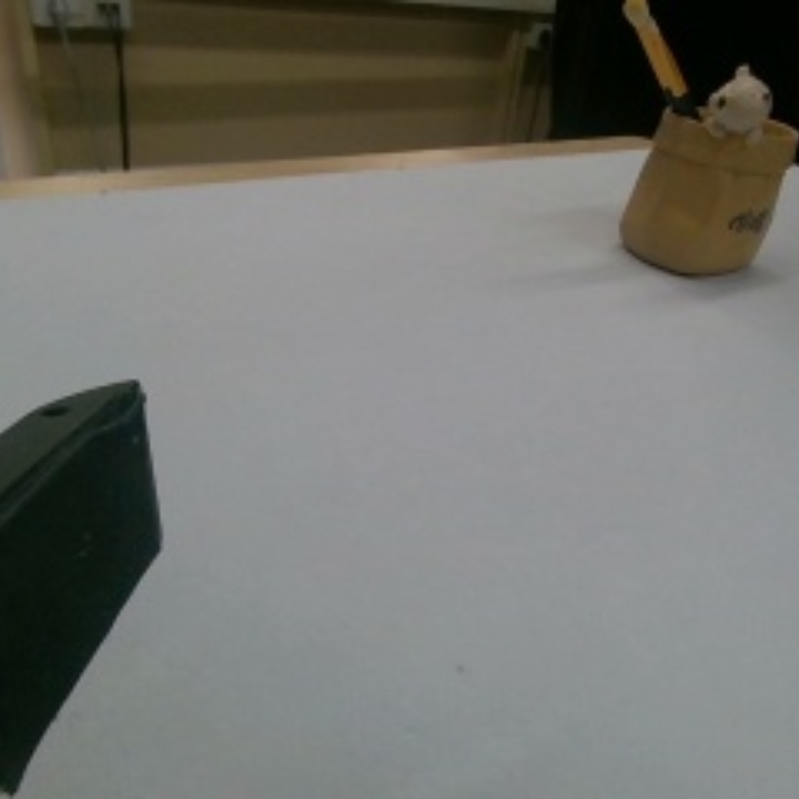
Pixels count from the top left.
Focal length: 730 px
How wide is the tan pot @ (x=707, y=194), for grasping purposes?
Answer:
approximately 7.4 cm
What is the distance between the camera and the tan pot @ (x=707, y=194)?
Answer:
approximately 37.7 cm
